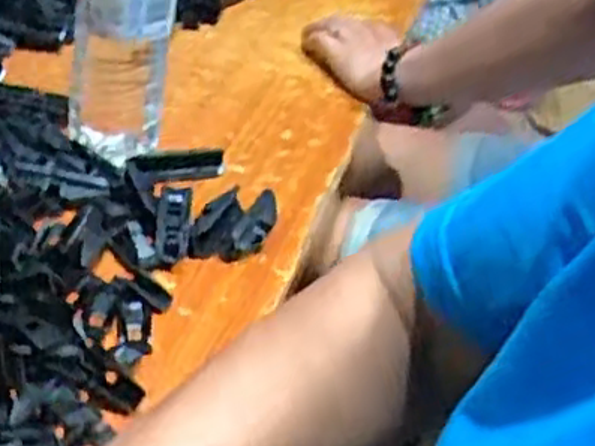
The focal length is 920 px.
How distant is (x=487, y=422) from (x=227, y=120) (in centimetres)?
51.7

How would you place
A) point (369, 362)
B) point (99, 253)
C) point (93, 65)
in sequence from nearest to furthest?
1. point (369, 362)
2. point (99, 253)
3. point (93, 65)

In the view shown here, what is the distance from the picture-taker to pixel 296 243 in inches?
25.75

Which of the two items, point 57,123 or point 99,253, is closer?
point 99,253

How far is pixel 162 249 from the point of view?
595 millimetres

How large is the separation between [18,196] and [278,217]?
0.604 feet

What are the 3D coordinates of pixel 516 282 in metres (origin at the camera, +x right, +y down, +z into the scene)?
(0.070, 0.020, 0.329)

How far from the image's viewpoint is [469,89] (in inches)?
33.99

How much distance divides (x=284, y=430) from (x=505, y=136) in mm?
744

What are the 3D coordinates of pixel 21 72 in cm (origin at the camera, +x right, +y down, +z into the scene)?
(-24.6, -13.6, 79.8)

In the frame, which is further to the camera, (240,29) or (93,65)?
(240,29)

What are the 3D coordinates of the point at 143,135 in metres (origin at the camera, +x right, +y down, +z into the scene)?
(-0.118, -0.067, 0.696)

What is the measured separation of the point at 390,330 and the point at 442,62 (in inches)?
19.99

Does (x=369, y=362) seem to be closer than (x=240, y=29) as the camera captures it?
Yes

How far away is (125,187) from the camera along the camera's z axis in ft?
2.062

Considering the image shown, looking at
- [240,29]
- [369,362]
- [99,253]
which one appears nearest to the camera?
[369,362]

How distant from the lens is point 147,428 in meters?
0.351

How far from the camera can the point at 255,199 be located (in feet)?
2.201

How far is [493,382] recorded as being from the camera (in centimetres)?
31.4

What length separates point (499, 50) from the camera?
848 millimetres

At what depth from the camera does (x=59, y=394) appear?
18.11 inches

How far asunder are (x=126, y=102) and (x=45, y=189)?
0.098 metres

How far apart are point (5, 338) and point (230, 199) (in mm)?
227
